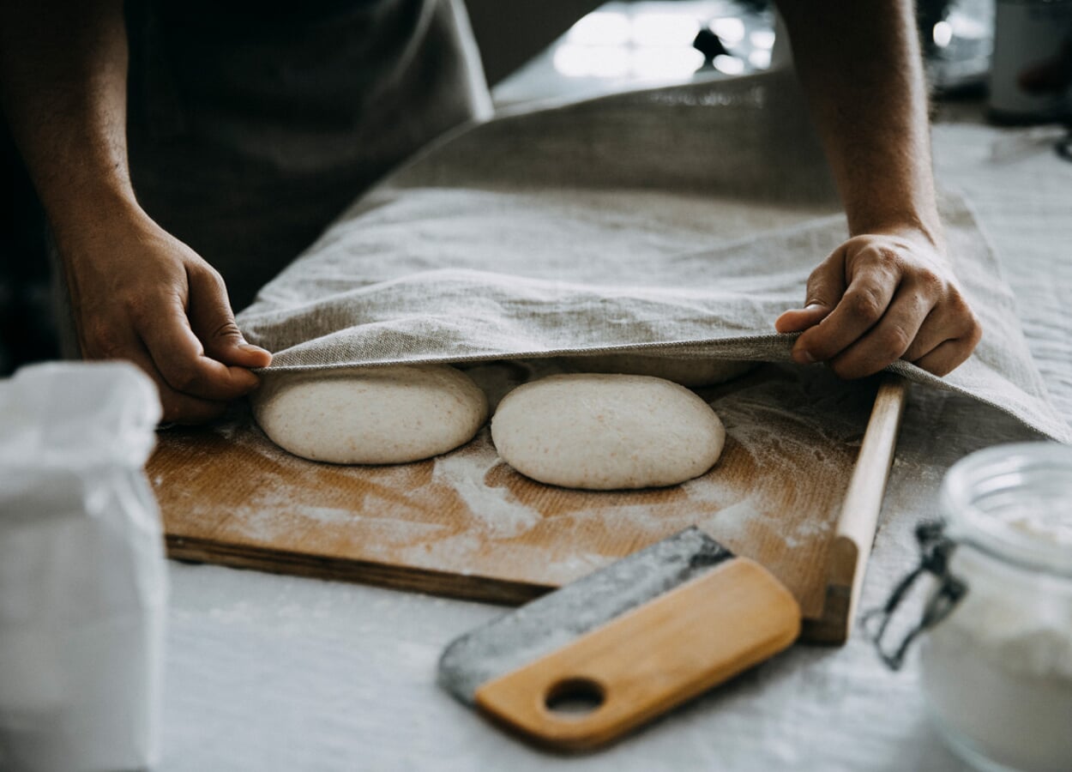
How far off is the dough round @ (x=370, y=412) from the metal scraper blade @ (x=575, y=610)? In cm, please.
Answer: 18.1
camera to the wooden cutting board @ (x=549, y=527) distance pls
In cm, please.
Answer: 68.4
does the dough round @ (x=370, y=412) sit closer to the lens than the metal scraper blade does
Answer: nope
